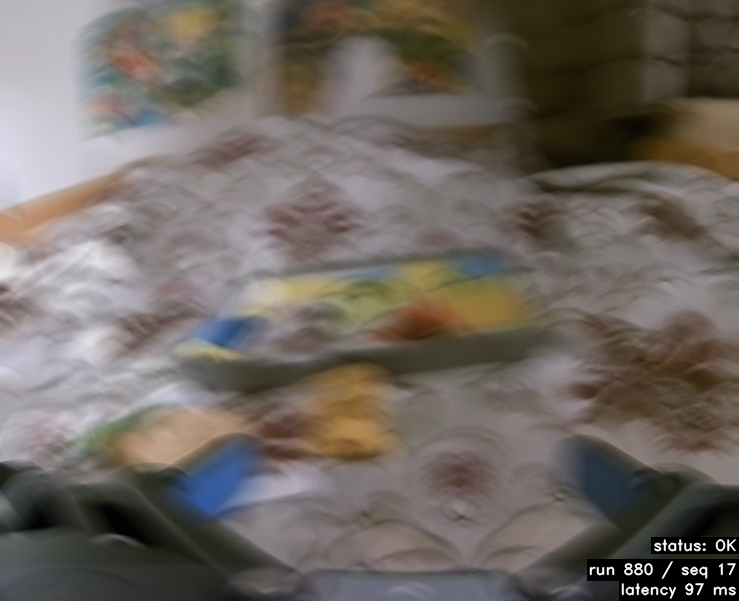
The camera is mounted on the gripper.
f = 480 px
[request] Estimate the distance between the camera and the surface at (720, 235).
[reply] Approximately 16.2 inches.
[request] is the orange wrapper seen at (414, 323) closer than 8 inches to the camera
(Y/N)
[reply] N.
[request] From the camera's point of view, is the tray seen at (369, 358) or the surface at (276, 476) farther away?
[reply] The tray seen at (369, 358) lies farther out.
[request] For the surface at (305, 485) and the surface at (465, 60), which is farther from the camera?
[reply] My answer is the surface at (465, 60).
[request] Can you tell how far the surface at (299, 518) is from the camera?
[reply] I'd say 12.2 inches.
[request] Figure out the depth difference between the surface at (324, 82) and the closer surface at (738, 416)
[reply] About 36.0 inches.
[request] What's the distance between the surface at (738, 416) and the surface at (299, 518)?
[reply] 12.6 inches
